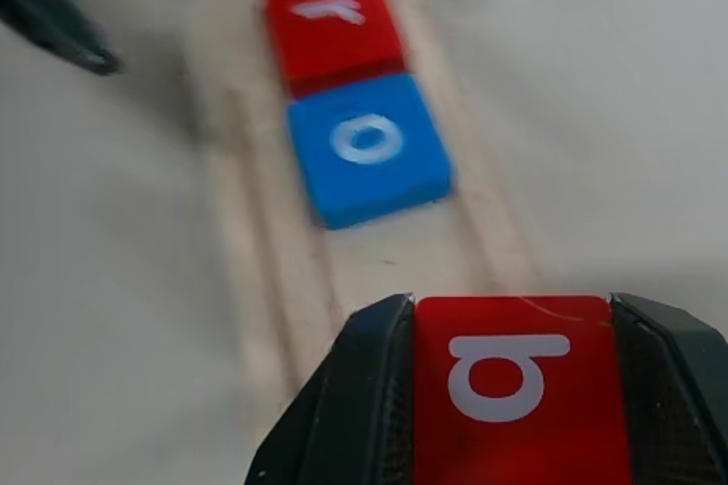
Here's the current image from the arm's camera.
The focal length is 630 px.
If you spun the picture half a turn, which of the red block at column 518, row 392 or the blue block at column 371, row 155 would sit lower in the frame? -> The blue block
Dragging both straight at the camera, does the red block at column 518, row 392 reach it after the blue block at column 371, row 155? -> No
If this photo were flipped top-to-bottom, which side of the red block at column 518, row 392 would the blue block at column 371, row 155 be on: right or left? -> Left
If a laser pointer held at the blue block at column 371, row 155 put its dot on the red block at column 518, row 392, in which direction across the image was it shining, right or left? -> Right
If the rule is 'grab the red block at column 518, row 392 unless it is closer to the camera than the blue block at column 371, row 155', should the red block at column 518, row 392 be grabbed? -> No
